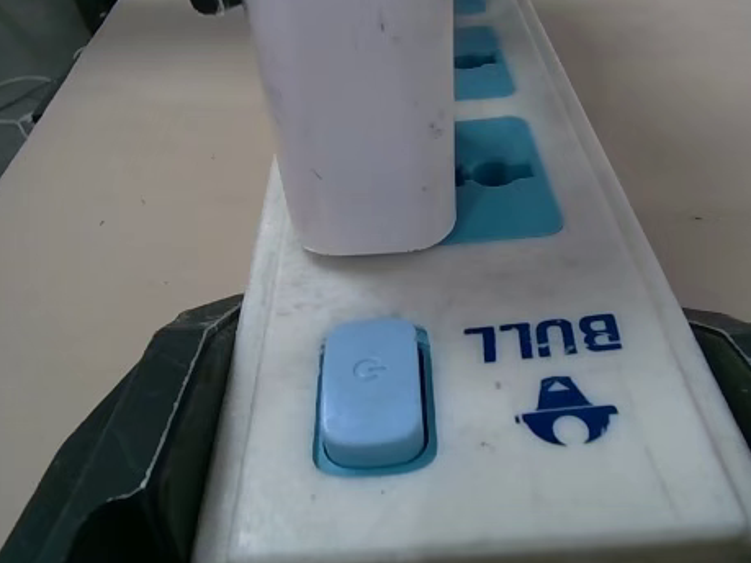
| dist the power strip to the white charger (cm) | 3.9 |
| the blue end switch camera depth (cm) | 6.8 |
| the blue end switch measured width (cm) | 1.3 |
| the power strip z distance from camera (cm) | 7.4 |
